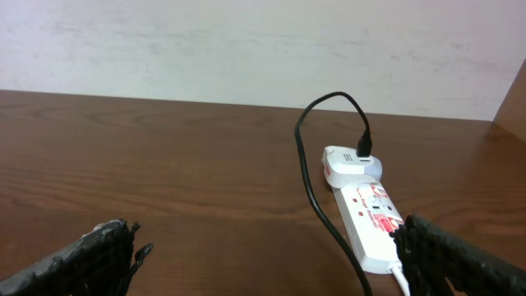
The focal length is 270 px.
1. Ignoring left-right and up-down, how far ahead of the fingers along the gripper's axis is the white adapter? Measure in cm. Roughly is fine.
About 18 centimeters along the axis.
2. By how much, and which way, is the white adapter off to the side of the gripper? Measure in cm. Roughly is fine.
Best guess: 13 centimeters right.
